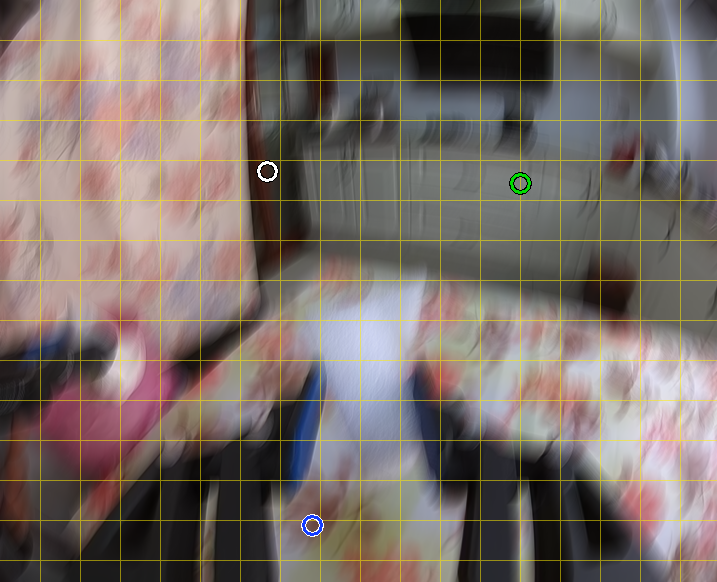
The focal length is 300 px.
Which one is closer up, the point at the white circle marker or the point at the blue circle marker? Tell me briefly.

the point at the blue circle marker

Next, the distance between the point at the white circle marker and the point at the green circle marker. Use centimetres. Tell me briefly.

160.4 cm

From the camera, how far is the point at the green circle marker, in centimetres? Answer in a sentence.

The camera is 128.5 cm from the point at the green circle marker.

